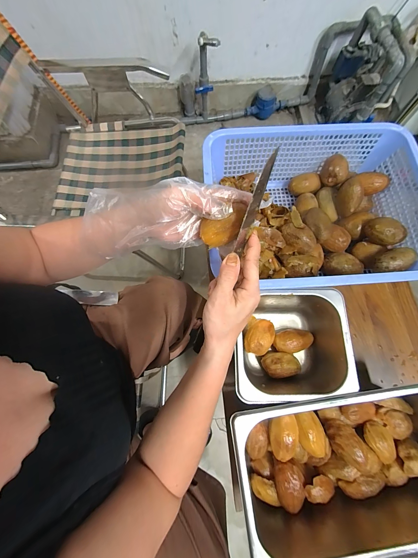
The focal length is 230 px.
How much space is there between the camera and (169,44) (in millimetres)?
937

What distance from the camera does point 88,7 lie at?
0.828m

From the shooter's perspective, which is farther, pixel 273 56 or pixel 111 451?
pixel 273 56

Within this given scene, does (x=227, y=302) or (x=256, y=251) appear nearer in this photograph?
(x=227, y=302)

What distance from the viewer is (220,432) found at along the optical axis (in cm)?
79.8

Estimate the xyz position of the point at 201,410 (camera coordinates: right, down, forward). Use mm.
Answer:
(-9, 154, 265)

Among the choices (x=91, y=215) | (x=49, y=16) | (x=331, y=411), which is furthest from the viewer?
(x=49, y=16)

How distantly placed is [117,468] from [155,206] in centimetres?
27.5

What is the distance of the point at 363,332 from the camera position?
0.431 meters

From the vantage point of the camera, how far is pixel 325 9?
87.0 centimetres

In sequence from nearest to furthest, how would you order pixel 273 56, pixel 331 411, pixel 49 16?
pixel 331 411 → pixel 49 16 → pixel 273 56

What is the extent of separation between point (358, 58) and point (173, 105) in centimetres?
82.4

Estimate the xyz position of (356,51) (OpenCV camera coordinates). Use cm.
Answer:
(58.6, -90.1, 89.9)

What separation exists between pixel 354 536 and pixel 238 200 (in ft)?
1.478

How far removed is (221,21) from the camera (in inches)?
34.77

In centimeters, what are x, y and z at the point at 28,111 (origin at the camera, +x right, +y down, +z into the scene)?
(-80.2, -74.1, 100.5)

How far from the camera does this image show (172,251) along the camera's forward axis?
979 millimetres

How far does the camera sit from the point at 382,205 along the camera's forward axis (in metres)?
0.456

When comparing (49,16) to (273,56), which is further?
(273,56)

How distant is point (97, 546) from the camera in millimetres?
175

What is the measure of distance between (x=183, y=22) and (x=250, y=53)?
0.981 ft

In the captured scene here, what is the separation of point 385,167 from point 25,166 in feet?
4.603

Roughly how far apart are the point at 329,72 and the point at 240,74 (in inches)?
17.45
